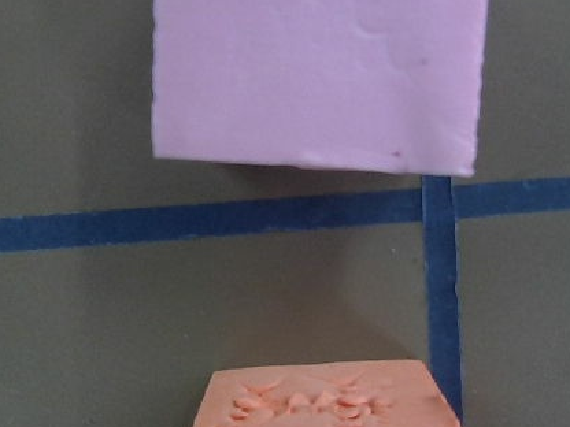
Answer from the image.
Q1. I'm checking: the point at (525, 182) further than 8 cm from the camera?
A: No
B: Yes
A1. B

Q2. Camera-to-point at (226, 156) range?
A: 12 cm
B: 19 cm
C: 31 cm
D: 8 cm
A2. A

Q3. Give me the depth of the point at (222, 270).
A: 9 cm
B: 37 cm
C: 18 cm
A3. C

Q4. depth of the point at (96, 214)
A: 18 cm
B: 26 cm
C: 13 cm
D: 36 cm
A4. A

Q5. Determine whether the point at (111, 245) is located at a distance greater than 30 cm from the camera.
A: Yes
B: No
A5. B

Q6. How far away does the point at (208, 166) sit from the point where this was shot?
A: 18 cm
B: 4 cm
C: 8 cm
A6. A

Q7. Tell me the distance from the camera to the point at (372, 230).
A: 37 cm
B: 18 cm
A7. B

